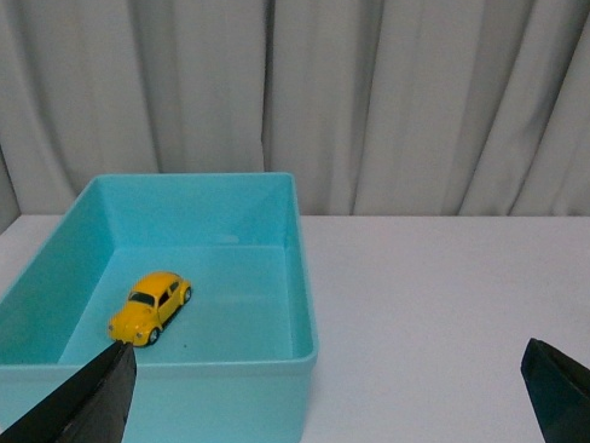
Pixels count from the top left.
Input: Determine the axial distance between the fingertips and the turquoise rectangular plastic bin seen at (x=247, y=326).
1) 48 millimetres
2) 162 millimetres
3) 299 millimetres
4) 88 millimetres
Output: 3
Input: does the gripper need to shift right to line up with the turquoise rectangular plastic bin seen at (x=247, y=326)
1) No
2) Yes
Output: 1
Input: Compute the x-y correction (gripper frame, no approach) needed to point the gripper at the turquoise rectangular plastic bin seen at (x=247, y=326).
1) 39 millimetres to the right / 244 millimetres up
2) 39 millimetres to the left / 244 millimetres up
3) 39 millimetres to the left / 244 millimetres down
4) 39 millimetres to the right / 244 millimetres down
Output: 3
